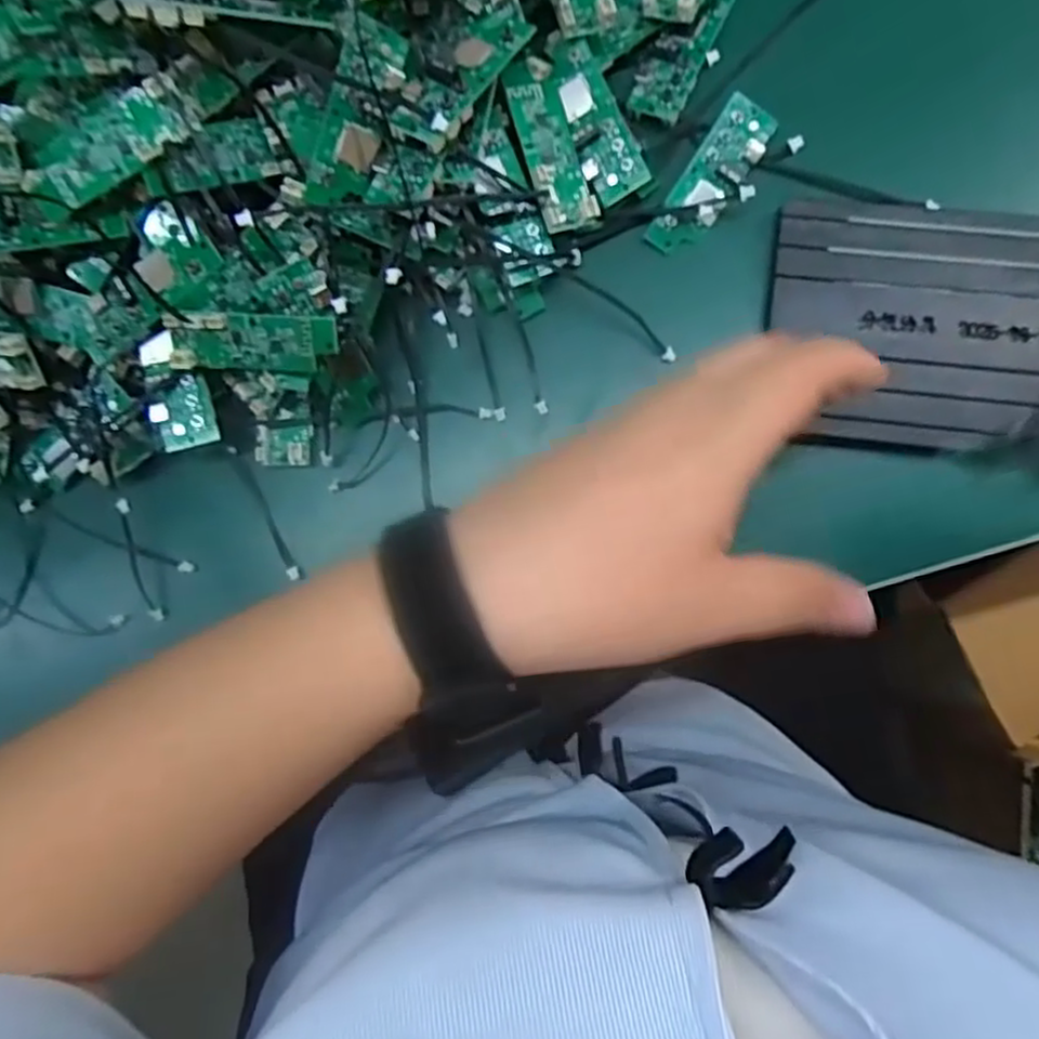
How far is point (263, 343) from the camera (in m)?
0.306
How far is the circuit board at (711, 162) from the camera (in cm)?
33.1
